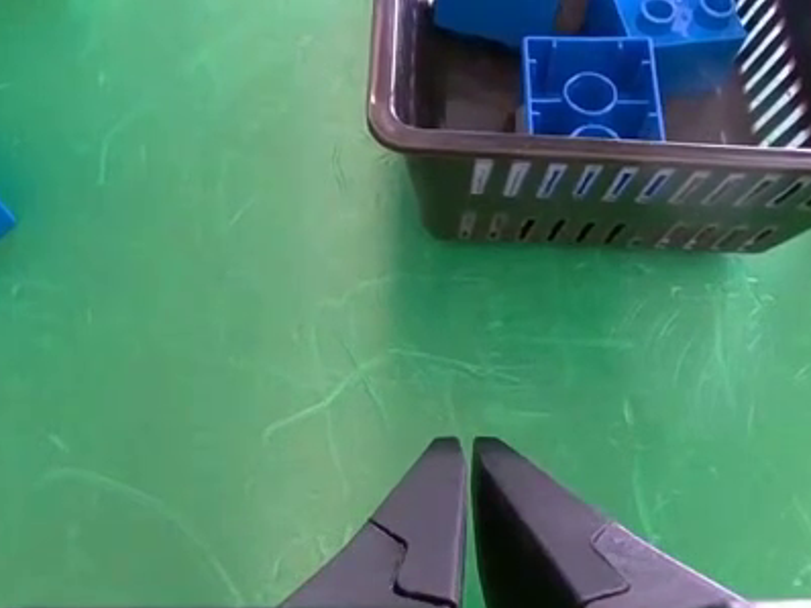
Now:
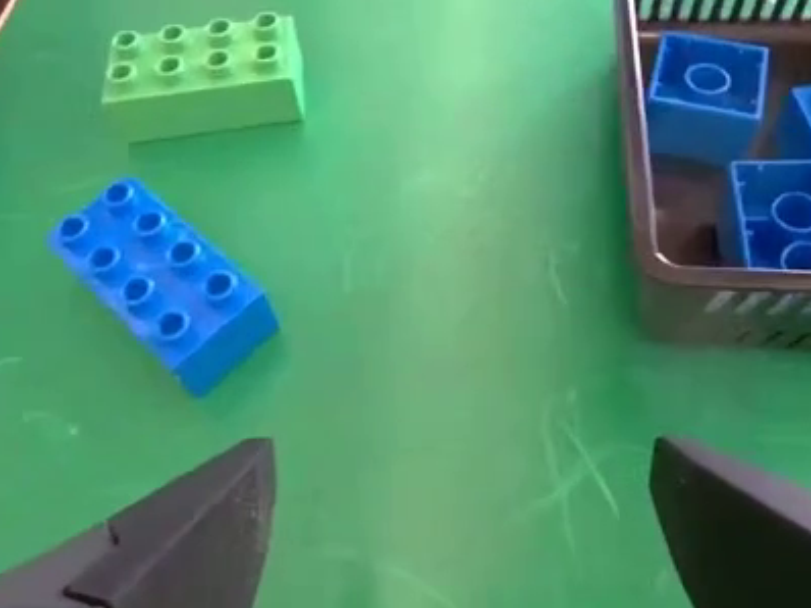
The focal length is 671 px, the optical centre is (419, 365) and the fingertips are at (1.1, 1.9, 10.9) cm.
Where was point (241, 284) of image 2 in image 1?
out of view
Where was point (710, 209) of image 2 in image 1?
[513, 97]
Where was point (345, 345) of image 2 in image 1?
[94, 244]
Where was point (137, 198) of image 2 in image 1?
out of view
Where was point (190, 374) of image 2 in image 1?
out of view
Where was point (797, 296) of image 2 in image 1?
[562, 169]
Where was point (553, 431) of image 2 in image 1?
[323, 338]
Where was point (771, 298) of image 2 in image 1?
[534, 172]
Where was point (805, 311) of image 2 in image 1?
[578, 191]
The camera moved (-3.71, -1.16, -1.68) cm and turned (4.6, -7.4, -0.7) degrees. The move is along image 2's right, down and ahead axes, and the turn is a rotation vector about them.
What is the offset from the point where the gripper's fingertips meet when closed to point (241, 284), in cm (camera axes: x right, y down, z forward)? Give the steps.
In image 1: out of view, so can't triangulate
Depth by eye ~ 17.9 cm
Right of the camera = (x - centre x) * depth / focal length = (241 - 419) * 17.9 / 671 = -4.7 cm
Down from the camera = (y - centre y) * depth / focal length = (284 - 365) * 17.9 / 671 = -2.2 cm
Offset = (right, down, depth) - fingertips = (-4.7, -2.2, 17.9) - (1.1, 1.9, 10.9) = (-5.8, -4.1, 7.0) cm
Between the fingers? no
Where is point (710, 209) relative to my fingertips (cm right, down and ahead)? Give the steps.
In image 1: (513, 97)
Lens distortion: small
With the camera's turn undone = (513, 97) rotated by (-4.6, 7.4, 0.7) degrees = (602, 153)
Disparity in x = 602 - 710 = -108 px
Pixels from centre = 602 - 419 = 183 px
Depth = (focal length * move right - pixels from centre * move ahead) / disparity = (671 * (-3.71) - 183 * (-1.68)) / (-108) = (-2489.41 - (-307.44)) / (-108) = -2181.97 / (-108) = 20.2 cm
Right of the camera = (x - centre x) * depth / focal length = (710 - 419) * 20.2 / 671 = 8.8 cm
Down from the camera = (y - centre y) * depth / focal length = (209 - 365) * 20.2 / 671 = -4.7 cm
Offset = (right, down, depth) - fingertips = (8.8, -4.7, 20.2) - (1.1, 1.9, 10.9) = (7.7, -6.6, 9.3) cm
Between the fingers? no
